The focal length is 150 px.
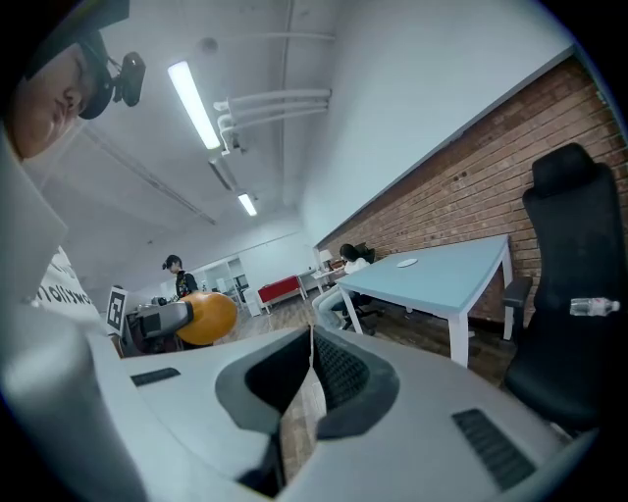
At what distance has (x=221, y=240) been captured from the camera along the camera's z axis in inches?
176.51

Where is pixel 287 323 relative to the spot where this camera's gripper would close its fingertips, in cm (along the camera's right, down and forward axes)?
(-53.9, 136.8, 271.3)

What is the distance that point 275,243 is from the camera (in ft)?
15.712

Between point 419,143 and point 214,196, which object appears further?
point 214,196

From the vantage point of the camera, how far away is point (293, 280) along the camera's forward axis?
165.81 inches

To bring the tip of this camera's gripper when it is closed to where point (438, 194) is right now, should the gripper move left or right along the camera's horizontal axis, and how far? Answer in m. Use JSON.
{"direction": "right", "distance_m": 0.970}

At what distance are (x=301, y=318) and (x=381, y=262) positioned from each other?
81.91 inches

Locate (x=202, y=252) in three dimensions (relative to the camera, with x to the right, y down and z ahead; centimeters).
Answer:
(-379.0, -1.5, 432.8)

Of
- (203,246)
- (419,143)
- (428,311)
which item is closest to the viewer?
(428,311)

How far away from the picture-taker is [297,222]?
4.959 meters

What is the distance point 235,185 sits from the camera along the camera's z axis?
95.58 inches

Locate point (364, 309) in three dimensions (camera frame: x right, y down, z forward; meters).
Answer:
(0.741, 0.846, 2.088)

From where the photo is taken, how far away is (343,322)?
1800 millimetres

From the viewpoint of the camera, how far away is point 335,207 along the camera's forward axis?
2433 millimetres

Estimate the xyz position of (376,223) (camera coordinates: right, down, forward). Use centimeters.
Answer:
(77.8, -37.9, 179.0)

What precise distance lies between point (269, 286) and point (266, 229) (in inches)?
74.66

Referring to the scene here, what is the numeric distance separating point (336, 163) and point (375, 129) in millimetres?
868

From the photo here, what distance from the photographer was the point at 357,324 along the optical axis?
143.8 cm

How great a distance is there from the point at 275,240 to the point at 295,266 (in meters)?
1.082

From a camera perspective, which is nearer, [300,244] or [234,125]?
[234,125]

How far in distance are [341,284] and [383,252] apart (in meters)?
0.888

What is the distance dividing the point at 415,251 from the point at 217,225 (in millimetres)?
5421

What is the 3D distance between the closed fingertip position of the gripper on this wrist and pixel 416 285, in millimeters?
716

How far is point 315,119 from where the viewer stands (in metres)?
1.802

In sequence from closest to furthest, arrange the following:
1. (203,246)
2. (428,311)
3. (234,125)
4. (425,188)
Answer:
1. (428,311)
2. (425,188)
3. (234,125)
4. (203,246)

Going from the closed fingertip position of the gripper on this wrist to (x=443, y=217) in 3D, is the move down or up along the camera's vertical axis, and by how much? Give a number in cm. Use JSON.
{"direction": "up", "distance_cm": 33.8}

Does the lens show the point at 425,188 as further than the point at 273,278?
No
